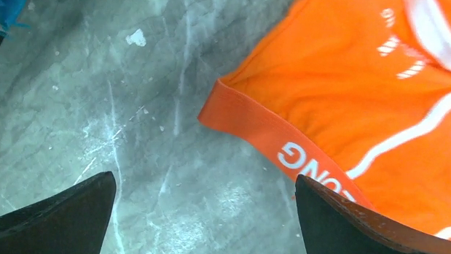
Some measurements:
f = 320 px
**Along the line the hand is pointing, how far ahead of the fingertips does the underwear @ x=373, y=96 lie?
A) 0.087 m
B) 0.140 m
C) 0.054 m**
A

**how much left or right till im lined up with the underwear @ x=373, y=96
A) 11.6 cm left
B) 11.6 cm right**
B

